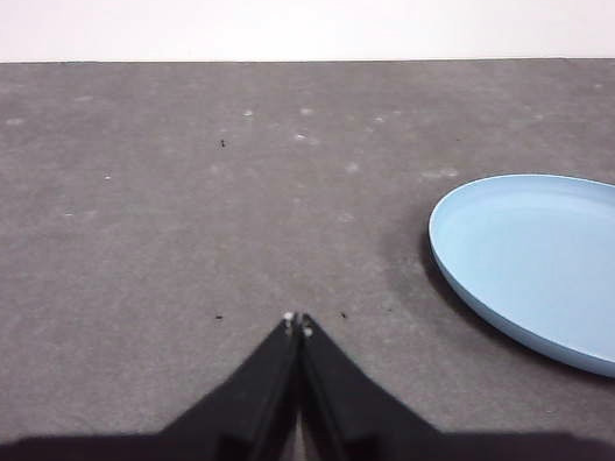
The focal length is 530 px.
(1) What is the depth value of the plate at [557, 266]? No need to be exact. Reply in plain English.
Solution: 36 centimetres.
(2) What is the depth value of the spot at pixel [52, 203]? No need to be exact. Reply in plain English.
Solution: Estimated at 41 centimetres.
(3) I'd like the distance from the camera to the spot at pixel [331, 383]. No need to be exact. Reply in plain English.
Solution: 9 centimetres or so.
(4) the depth at the spot at pixel [126, 1]? No need to be exact. Reply in plain English.
Solution: That's 69 centimetres.
(5) Identify the one closer to the camera: the spot at pixel [89, 297] or the spot at pixel [332, 431]. Reply in plain English.
Solution: The nearer one is the spot at pixel [332, 431].
(6) How far does the camera sit from the spot at pixel [252, 149]? No need to be exact. Reply in plain English.
Solution: The depth is 50 centimetres.
(7) Let me know the depth of the spot at pixel [172, 28]. No need to be exact. Reply in plain English.
Solution: Roughly 71 centimetres.
